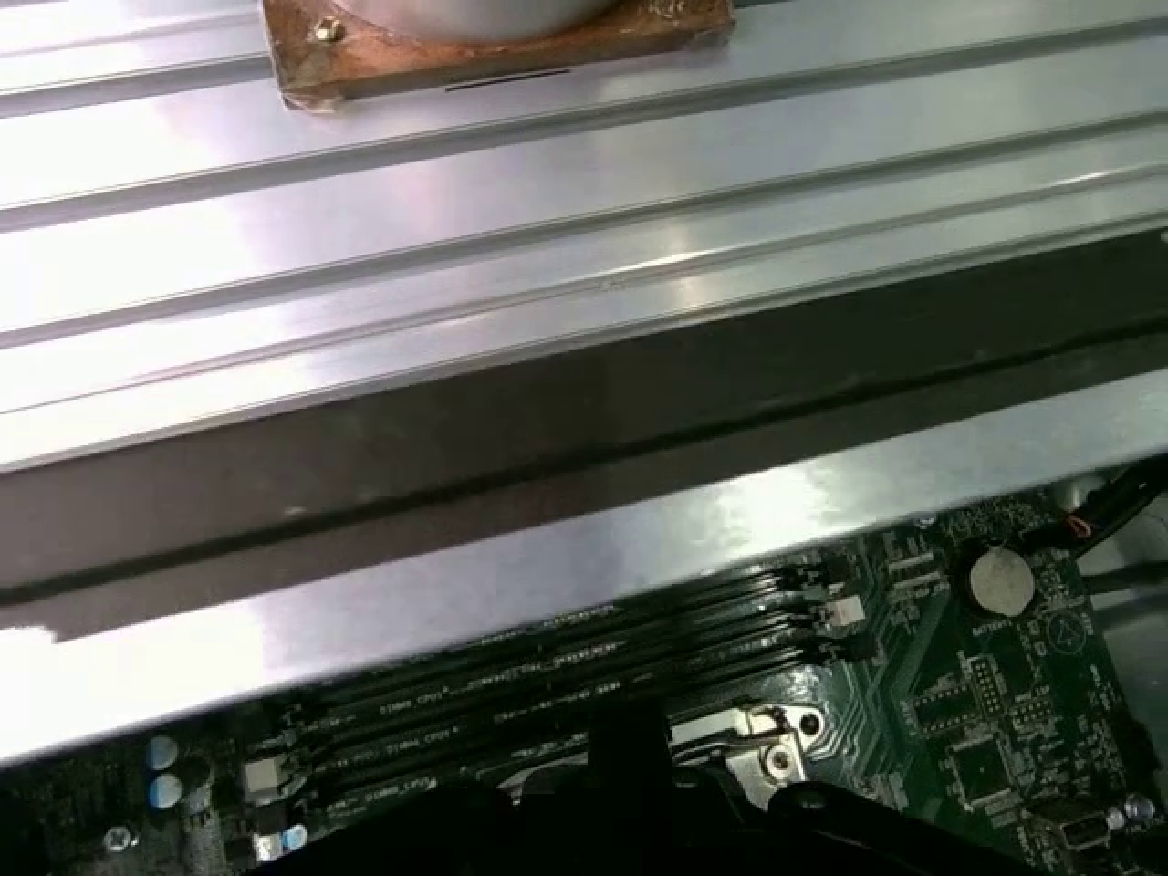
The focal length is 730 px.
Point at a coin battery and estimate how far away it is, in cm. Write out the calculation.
Position in the image: (1001, 581)
Edges: (971, 567), (1031, 597)
Size in the image = √((1031 - 971)² + (597 - 567)²) = 67 px
Actual size ≈ 2.0 cm
Distance from the camera = focal length · actual size / size in the image = 730 · 2.0 / 67 = 21.8 cm
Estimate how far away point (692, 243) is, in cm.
24.8
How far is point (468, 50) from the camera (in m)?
0.241
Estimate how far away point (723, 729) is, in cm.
19.4
